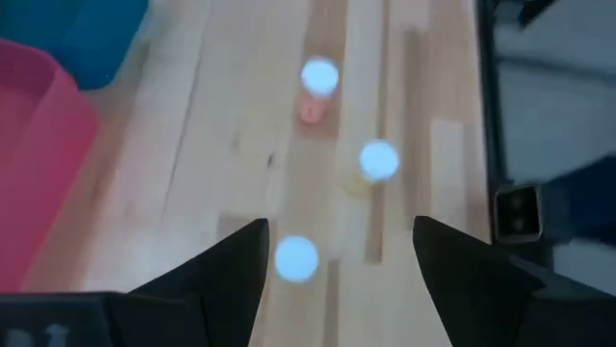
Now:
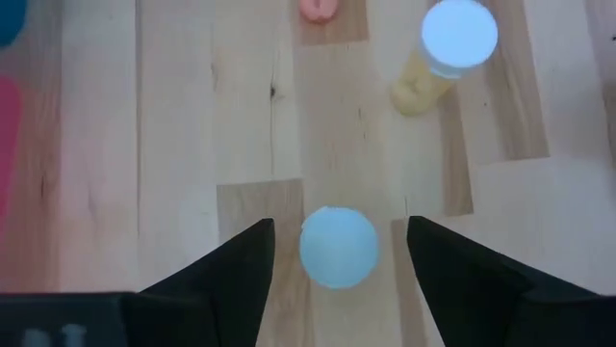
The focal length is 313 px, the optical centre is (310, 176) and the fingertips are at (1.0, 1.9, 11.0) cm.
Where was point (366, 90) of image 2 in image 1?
[329, 173]
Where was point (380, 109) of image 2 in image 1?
[335, 187]
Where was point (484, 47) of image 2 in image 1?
[390, 171]
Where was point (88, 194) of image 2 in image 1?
[127, 201]
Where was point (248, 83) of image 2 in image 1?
[256, 152]
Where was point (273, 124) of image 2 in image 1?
[266, 182]
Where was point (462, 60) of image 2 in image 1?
[378, 174]
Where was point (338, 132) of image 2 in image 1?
[307, 195]
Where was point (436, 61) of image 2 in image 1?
[365, 171]
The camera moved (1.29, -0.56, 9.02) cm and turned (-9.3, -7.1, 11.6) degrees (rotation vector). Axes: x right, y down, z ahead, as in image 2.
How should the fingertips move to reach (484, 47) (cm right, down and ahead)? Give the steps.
Match in image 1: (390, 171)
Lens distortion: small
With the camera's turn undone = (390, 171) rotated by (9.3, 7.1, -11.6) degrees = (427, 97)
Shift in x = 427 − 484 = -57 px
Pixels from centre = 427 − 310 = 117 px
Depth = (focal length × move right − pixels from centre × move ahead) ÷ shift = (313 × 1.29 − 117 × 9.02) ÷ (-57) = (403.77 − 1055.34) ÷ (-57) = -651.57 ÷ (-57) = 11.4 cm
Right of the camera = (x − centre x) × depth ÷ focal length = (484 − 310) × 11.4 ÷ 313 = 6.3 cm
Down from the camera = (y − centre y) × depth ÷ focal length = (47 − 176) × 11.4 ÷ 313 = -4.7 cm
Offset = (right, down, depth) − fingertips = (6.3, -4.7, 11.4) − (1.0, 1.9, 11.0) = (5.3, -6.6, 0.4) cm
Between the fingers? no
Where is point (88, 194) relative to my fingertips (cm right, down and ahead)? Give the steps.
Match in image 1: (127, 201)
Lens distortion: small
With the camera's turn undone = (127, 201) rotated by (9.3, 7.1, -11.6) degrees = (180, 181)
Shift in x = 180 − 88 = 92 px
Pixels from centre = 180 − 310 = -130 px
Depth = (focal length × move right − pixels from centre × move ahead) ÷ shift = (313 × 1.29 − (-130) × 9.02) ÷ 92 = (403.77 − (-1172.6)) ÷ 92 = 1576.37 ÷ 92 = 17.1 cm
Right of the camera ≈ -12.4 cm
Down from the camera ≈ 1.0 cm
Offset = (right, down, depth) − fingertips = (-12.4, 1.0, 17.1) − (1.0, 1.9, 11.0) = (-13.4, -0.9, 6.1) cm
Between the fingers? no
